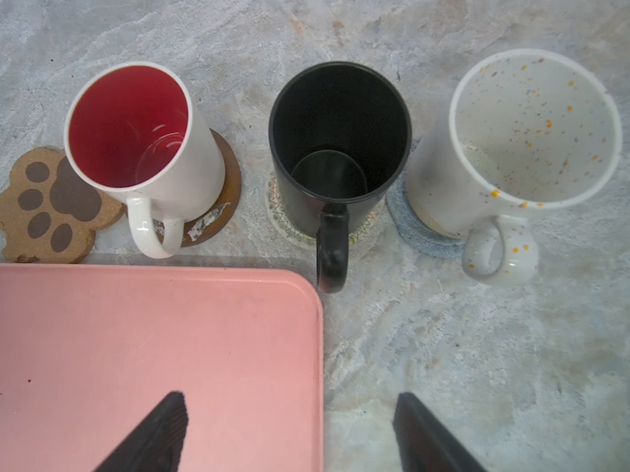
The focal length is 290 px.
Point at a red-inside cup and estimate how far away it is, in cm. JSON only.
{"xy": [128, 115], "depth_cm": 22.9}
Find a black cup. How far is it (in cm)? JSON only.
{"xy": [339, 120], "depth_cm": 22.2}
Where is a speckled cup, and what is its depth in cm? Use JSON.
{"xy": [518, 151], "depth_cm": 22.4}
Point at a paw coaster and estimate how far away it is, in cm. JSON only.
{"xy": [50, 213], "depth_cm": 28.0}
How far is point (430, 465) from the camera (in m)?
0.07
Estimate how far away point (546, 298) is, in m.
0.24
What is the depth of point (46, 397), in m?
0.25
